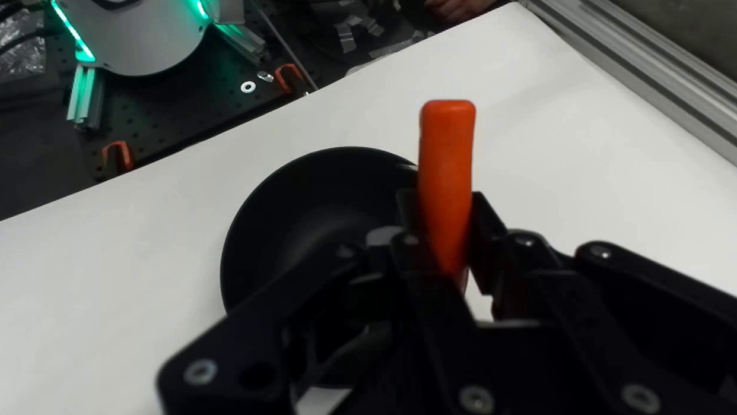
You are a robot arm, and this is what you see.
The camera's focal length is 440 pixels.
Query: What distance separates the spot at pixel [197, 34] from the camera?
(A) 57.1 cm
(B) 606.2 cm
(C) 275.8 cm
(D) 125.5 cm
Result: (A) 57.1 cm
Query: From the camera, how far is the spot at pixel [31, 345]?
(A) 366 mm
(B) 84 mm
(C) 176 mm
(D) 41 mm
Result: (A) 366 mm
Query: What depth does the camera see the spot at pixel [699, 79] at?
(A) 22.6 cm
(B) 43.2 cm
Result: (B) 43.2 cm
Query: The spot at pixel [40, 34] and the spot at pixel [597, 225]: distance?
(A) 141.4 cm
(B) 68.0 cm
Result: (B) 68.0 cm
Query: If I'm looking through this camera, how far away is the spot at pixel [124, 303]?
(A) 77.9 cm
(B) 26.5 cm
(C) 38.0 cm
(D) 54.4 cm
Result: (C) 38.0 cm
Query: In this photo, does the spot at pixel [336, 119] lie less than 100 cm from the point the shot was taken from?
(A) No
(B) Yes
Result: (B) Yes
